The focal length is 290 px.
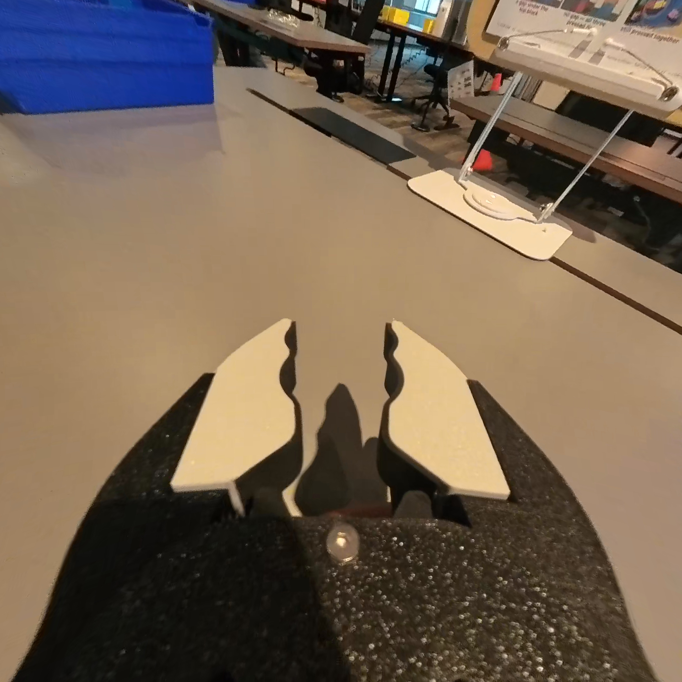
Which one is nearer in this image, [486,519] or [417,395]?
[486,519]

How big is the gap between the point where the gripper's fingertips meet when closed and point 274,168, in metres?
0.35

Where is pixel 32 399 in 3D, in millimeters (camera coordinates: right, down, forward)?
(-172, 33, 159)

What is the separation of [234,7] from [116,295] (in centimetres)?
322.2

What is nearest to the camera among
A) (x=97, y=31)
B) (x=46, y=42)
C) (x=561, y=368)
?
(x=561, y=368)

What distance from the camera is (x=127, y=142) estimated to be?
362 millimetres

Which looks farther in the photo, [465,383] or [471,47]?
[471,47]

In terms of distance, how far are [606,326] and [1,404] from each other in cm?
48.8

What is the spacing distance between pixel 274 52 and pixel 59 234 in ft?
8.78

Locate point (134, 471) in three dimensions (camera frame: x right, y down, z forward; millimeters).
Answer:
(-45, 29, 62)

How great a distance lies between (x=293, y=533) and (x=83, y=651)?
0.03 metres

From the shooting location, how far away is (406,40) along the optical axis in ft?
13.90

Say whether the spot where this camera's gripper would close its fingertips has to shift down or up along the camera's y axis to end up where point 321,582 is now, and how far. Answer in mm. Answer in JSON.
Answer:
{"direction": "down", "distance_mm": 48}

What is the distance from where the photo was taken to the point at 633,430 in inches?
8.71

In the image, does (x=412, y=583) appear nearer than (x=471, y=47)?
Yes

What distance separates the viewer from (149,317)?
20.7cm

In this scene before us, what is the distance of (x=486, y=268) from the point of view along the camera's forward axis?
0.33 metres

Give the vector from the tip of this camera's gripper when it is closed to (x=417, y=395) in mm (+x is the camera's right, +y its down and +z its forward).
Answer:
(23, 26, -60)

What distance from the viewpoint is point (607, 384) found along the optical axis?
0.810 ft

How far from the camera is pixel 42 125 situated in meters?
0.35

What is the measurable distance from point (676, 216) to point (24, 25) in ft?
6.07

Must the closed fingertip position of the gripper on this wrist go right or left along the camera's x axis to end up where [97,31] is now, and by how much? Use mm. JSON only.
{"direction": "left", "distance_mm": 298}

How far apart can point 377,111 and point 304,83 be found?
1080mm

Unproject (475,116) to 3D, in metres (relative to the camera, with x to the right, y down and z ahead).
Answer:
(0.635, -1.058, 1.347)

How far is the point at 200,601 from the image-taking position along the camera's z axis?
4.2cm

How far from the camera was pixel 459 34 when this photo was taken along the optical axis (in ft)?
9.74

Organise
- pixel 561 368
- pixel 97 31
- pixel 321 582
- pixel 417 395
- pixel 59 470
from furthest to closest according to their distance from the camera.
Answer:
pixel 97 31
pixel 561 368
pixel 59 470
pixel 417 395
pixel 321 582
